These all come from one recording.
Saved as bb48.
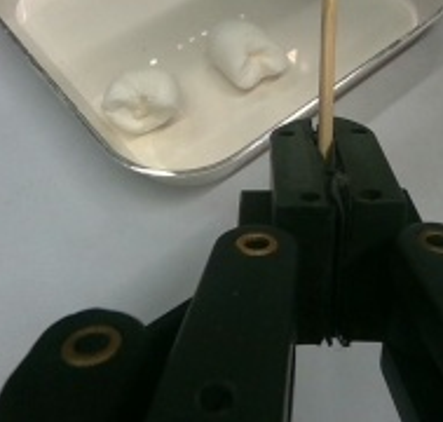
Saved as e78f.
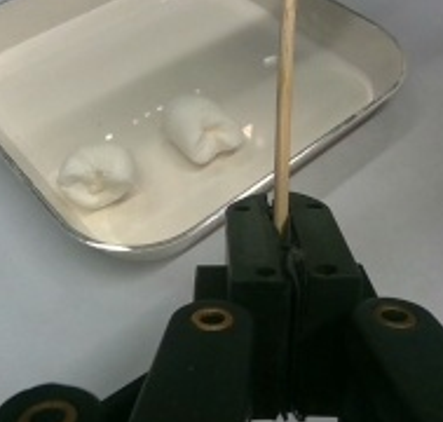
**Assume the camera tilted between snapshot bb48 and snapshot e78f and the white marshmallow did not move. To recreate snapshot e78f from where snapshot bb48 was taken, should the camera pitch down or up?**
up

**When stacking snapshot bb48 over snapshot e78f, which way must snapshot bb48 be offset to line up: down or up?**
down

